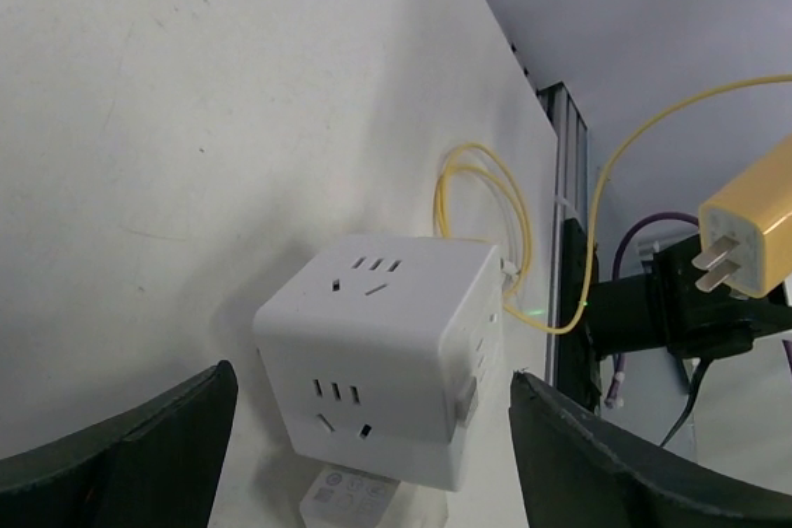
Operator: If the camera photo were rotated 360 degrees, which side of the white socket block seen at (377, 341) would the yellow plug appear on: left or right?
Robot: Right.
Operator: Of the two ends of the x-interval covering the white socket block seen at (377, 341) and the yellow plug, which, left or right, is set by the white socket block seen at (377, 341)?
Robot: Left.
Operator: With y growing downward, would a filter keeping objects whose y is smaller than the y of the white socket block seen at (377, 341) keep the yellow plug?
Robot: Yes.
